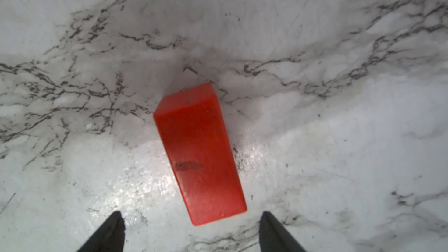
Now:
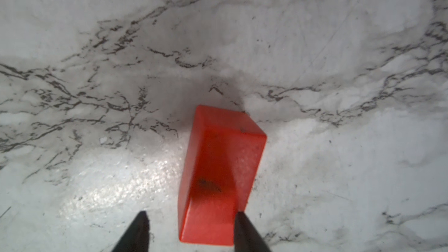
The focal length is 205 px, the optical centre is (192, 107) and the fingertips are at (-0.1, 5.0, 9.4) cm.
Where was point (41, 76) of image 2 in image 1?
[28, 70]
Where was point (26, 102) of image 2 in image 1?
[18, 94]
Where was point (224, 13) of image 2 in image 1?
out of view
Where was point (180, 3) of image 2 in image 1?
out of view
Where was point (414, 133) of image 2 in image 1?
[418, 100]
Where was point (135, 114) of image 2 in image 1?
[115, 99]
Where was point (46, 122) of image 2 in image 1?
[36, 112]
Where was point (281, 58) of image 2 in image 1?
[253, 30]
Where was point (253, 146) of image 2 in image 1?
[209, 121]
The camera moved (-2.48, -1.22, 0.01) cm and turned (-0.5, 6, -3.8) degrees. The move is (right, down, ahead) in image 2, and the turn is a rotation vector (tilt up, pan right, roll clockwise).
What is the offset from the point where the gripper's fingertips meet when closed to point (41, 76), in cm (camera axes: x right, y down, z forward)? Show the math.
In image 1: (28, 70)
Lens distortion: small
Without the rotation = (28, 70) rotated by (0.5, -6, 3.8) degrees = (-8, 52)
Parallax in x = -8 - 41 = -49 px
Pixels from centre = -8 - 192 = -200 px
Depth = (focal length · move right - pixels from centre · move ahead) / parallax = (205 · (-2.48) - (-200) · 0.01) / (-49) = (-508.4 - (-2)) / (-49) = -506.4 / (-49) = 10.3 cm
Right of the camera = (x - centre x) · depth / focal length = (41 - 192) · 10.3 / 205 = -7.6 cm
Down from the camera = (y - centre y) · depth / focal length = (76 - 107) · 10.3 / 205 = -1.6 cm
From the fingertips = (right, down, depth) - fingertips = (-7.6, -1.6, 10.3) - (-0.1, 5.0, 9.4) = (-7.5, -6.6, 0.9) cm
Between the fingers? no
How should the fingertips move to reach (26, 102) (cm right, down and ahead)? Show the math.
In image 1: (18, 94)
Lens distortion: small
Without the rotation = (18, 94) rotated by (0.5, -6, 3.8) degrees = (-21, 77)
Parallax in x = -21 - 26 = -47 px
Pixels from centre = -21 - 192 = -213 px
Depth = (focal length · move right - pixels from centre · move ahead) / parallax = (205 · (-2.48) - (-213) · 0.01) / (-47) = (-508.4 - (-2.13)) / (-47) = -506.27 / (-47) = 10.8 cm
Right of the camera = (x - centre x) · depth / focal length = (26 - 192) · 10.8 / 205 = -8.7 cm
Down from the camera = (y - centre y) · depth / focal length = (102 - 107) · 10.8 / 205 = -0.3 cm
From the fingertips = (right, down, depth) - fingertips = (-8.7, -0.3, 10.8) - (-0.1, 5.0, 9.4) = (-8.6, -5.3, 1.4) cm
Between the fingers? no
